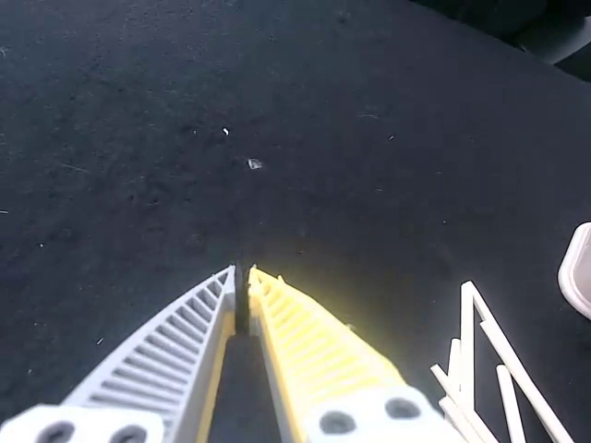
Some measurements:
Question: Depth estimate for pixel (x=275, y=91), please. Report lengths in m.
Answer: 0.284 metres

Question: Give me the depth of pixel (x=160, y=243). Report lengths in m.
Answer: 0.208 metres

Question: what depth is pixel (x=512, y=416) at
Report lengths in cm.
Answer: 19.2 centimetres

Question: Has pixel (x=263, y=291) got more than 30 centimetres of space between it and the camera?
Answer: Nope

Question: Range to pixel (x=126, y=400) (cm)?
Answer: 8.3 centimetres

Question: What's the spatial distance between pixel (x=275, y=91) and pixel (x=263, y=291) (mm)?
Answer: 189 millimetres

